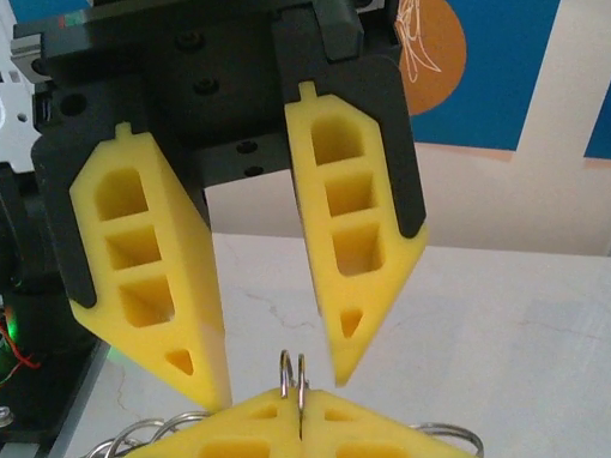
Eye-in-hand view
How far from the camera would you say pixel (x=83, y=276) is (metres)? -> It's about 0.098 m away.
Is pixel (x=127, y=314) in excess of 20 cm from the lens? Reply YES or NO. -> NO
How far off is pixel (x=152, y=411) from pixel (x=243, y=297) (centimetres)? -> They're about 17.0 cm apart.
